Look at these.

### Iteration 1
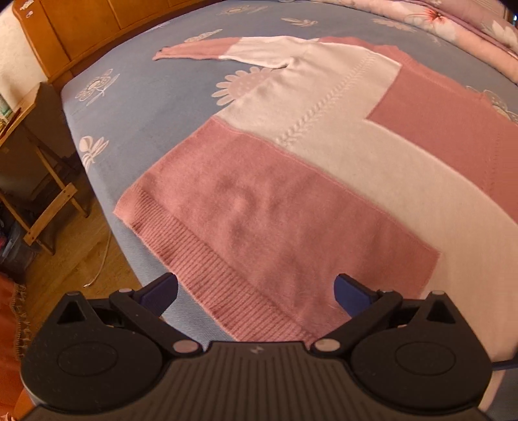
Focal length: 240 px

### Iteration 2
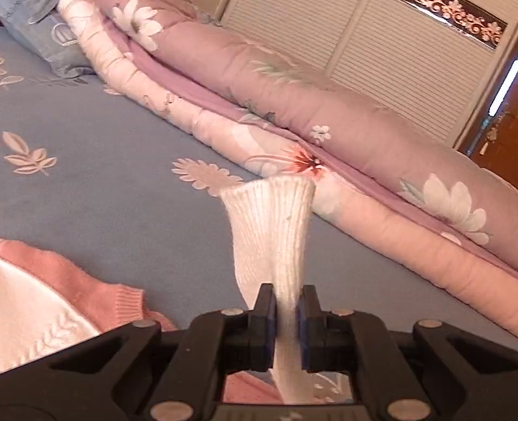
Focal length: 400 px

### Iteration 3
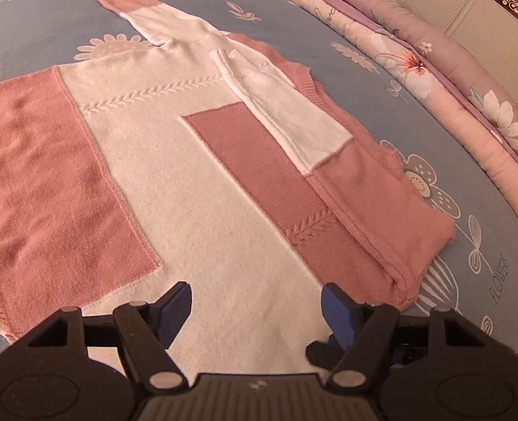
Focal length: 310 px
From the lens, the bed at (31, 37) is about three hundred twenty-nine millimetres away.
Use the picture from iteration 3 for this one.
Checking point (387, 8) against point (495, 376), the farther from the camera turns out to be point (387, 8).
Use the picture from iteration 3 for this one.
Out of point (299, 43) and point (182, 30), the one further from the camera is point (299, 43).
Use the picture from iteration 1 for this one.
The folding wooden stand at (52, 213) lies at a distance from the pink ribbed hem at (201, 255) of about nine hundred ninety-nine millimetres.
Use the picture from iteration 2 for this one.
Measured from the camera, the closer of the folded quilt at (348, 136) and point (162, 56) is the folded quilt at (348, 136).
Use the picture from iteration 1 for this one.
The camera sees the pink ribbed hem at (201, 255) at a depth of one hundred ninety-eight millimetres.
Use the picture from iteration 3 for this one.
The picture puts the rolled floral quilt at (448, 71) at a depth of six hundred forty-seven millimetres.
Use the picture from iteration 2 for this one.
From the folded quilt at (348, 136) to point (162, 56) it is four hundred twenty-two millimetres.
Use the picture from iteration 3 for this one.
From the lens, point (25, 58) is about two hundred ninety-eight millimetres away.
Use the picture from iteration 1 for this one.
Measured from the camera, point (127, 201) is two hundred thirty-eight millimetres away.
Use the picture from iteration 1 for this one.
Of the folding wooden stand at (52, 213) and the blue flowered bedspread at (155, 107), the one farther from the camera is the folding wooden stand.
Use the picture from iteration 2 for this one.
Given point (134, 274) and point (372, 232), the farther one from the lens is point (372, 232).
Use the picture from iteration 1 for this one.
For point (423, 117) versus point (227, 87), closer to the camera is point (423, 117).
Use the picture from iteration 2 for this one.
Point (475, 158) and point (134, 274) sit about two thousand four hundred ninety-seven millimetres from each other.
